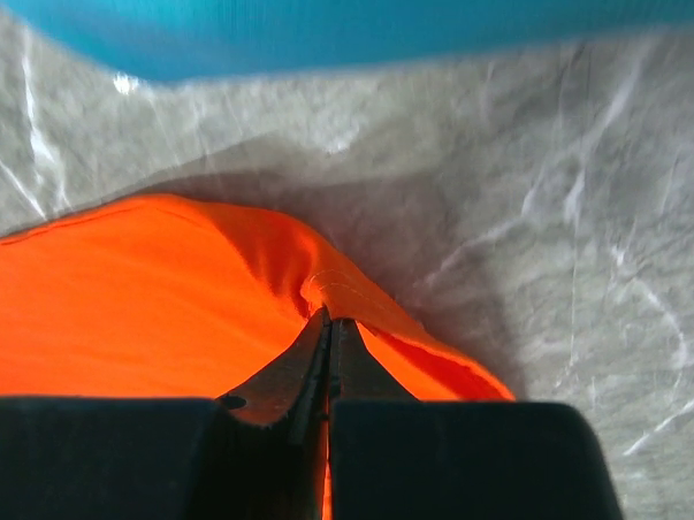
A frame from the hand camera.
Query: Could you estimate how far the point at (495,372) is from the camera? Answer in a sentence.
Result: In this image, the depth of the point at (495,372) is roughly 23.4 centimetres.
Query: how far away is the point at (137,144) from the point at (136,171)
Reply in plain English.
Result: Straight-line distance, the point at (136,171) to the point at (137,144): 1.4 centimetres.
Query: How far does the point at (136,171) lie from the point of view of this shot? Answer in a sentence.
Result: The depth of the point at (136,171) is 19.2 centimetres.
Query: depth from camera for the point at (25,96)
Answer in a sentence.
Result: The camera sees the point at (25,96) at a depth of 17.7 centimetres.
